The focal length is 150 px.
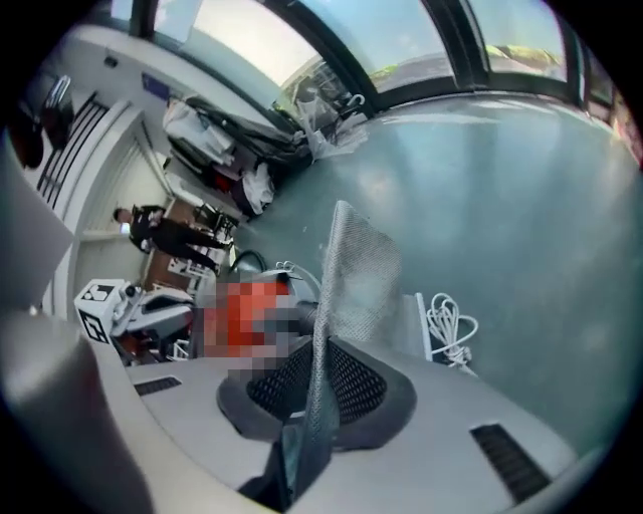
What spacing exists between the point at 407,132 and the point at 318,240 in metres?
0.832

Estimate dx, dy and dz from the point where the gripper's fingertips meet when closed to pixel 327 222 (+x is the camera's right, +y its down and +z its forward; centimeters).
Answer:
(3.8, -26.0, 70.4)

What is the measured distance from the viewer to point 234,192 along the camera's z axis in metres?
1.439

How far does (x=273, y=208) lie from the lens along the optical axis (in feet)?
4.647

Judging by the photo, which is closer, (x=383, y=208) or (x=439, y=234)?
(x=439, y=234)

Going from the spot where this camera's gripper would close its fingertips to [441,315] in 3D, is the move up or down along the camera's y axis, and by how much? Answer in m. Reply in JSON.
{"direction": "down", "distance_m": 0.095}

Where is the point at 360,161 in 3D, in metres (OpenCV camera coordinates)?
(0.238, -0.610, 0.817)

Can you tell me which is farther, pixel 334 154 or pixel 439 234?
pixel 334 154

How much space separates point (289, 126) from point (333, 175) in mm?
1096

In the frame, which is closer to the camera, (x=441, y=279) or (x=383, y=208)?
(x=441, y=279)

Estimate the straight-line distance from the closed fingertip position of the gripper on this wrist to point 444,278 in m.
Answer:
0.459

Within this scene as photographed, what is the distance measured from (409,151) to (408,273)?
0.635 m

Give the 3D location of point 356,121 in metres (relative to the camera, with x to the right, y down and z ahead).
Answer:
(0.298, -1.189, 1.014)

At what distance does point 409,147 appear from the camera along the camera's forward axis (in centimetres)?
61.1

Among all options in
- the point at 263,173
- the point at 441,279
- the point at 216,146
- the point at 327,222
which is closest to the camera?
the point at 441,279

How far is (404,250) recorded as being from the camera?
0.488 m

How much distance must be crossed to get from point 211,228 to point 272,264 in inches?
135.28

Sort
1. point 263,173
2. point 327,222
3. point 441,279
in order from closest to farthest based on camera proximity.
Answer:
1. point 441,279
2. point 327,222
3. point 263,173

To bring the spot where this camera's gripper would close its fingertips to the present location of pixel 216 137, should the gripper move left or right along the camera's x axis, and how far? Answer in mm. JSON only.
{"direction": "left", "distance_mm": 899}

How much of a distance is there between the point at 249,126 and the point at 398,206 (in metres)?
1.347

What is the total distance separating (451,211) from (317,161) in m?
1.145

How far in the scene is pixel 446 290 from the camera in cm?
36.0

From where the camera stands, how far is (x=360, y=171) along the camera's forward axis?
2.572 feet

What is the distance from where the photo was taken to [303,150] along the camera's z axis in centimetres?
116.5

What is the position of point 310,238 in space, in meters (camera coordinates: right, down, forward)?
(-0.059, -0.124, 0.853)

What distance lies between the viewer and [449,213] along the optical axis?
415 millimetres

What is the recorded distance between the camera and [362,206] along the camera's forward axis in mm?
686
